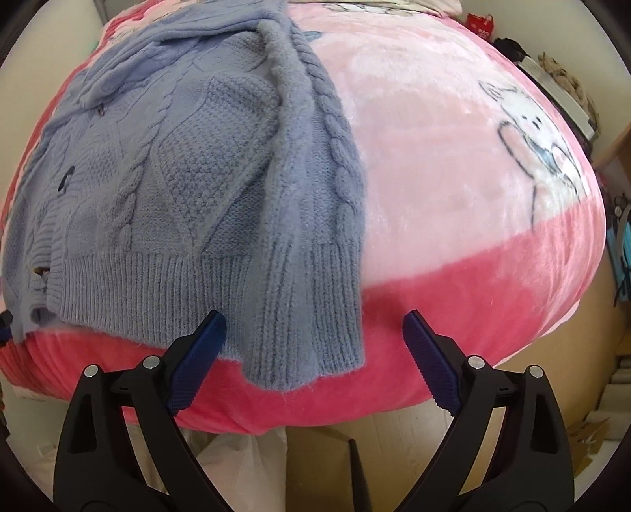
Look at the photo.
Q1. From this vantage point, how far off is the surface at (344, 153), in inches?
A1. 4.6 inches

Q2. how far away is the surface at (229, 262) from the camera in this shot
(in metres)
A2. 0.117 metres

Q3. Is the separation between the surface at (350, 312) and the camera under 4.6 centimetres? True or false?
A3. false

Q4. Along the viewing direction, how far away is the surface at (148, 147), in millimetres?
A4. 131 millimetres

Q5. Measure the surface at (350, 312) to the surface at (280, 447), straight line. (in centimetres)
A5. 55.1 centimetres

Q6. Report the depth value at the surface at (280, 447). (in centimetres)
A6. 42.5 centimetres

